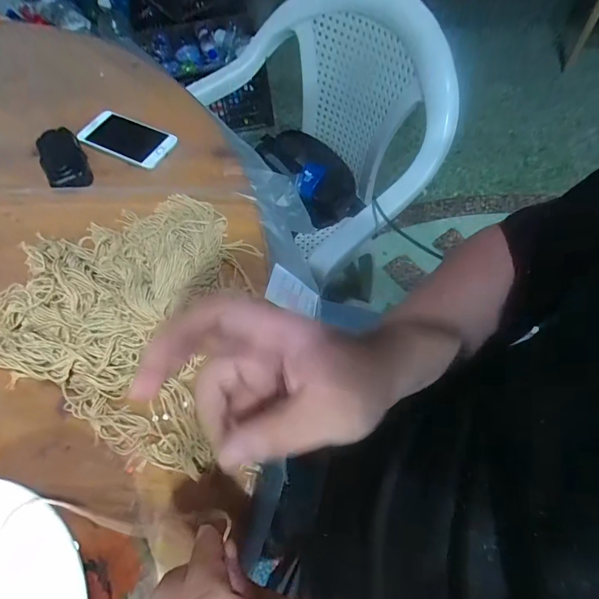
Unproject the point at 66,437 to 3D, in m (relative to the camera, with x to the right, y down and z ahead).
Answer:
(-0.210, 0.124, 0.348)

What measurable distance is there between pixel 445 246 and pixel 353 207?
2.018ft

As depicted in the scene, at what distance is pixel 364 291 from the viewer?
1.209 metres

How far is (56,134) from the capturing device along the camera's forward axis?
1.608 ft

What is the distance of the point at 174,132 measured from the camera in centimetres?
51.6

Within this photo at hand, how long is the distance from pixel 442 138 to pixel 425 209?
1.609 ft

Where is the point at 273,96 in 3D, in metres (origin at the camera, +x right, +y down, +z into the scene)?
(-0.091, -0.695, 1.324)

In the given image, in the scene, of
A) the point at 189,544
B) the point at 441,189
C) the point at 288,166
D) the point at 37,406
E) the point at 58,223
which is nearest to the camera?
the point at 189,544

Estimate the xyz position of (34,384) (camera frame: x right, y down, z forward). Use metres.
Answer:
(-0.252, 0.081, 0.367)

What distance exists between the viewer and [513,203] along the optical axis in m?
1.446

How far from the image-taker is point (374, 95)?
75.5 cm

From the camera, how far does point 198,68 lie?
4.354 ft

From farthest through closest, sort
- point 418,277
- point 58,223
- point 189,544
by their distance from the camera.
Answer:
point 418,277, point 58,223, point 189,544

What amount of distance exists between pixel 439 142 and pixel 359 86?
0.964 feet

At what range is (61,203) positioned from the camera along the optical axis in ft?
1.537

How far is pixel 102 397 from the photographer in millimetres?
352

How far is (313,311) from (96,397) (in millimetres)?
235

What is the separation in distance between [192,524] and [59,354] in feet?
0.635

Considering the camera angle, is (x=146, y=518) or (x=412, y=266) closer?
(x=146, y=518)

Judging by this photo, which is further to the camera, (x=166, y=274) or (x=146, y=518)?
(x=166, y=274)

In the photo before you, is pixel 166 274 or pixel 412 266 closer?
pixel 166 274

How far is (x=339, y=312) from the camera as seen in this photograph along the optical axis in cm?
66.1

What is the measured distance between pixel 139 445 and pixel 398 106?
71.5 cm
